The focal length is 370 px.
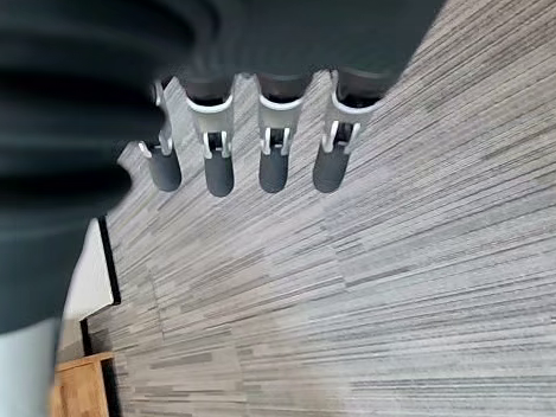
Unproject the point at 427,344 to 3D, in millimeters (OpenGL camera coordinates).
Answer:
(245, -227, -639)

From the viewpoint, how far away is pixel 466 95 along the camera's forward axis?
0.60m

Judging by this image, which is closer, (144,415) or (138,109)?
(138,109)

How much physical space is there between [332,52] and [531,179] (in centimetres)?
56.8

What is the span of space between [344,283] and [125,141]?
0.70 meters

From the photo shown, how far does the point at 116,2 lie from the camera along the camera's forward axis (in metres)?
0.05

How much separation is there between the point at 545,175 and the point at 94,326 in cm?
162.6

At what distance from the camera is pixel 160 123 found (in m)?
0.07

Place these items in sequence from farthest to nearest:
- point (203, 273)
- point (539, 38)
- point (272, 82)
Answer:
1. point (203, 273)
2. point (539, 38)
3. point (272, 82)

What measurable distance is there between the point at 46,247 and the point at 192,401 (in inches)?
46.32

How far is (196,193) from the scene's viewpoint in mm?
1025

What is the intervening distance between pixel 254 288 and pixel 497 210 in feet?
1.68

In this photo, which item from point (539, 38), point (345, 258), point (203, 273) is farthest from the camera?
point (203, 273)

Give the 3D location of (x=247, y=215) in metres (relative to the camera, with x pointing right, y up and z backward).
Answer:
(-0.074, -0.016, -0.899)

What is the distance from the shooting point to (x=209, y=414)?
1015 mm

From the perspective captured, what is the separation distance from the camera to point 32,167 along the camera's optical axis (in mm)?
54

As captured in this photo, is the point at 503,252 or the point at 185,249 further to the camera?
the point at 185,249

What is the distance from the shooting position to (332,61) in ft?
0.29

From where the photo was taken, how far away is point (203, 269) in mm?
1014

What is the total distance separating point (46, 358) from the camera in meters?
0.09

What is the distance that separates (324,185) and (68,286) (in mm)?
119

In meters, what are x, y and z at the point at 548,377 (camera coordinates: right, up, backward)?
(0.365, -0.232, -0.539)

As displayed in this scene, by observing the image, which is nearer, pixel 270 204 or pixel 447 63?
pixel 447 63
